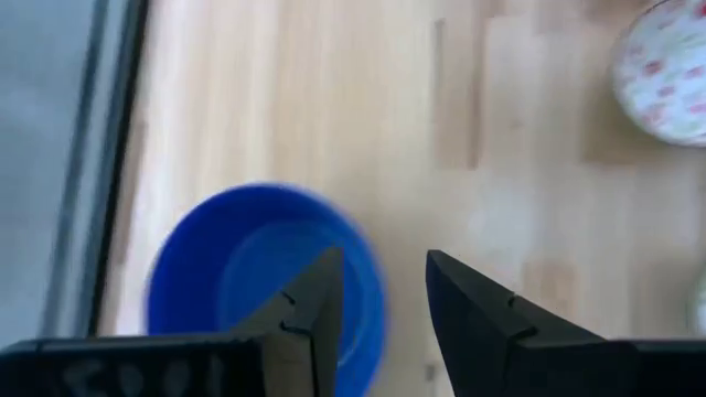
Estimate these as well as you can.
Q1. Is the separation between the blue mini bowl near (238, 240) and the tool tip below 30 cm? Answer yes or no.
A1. yes

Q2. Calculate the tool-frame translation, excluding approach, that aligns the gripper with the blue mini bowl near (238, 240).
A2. left: 8.0 cm / down: 3.9 cm

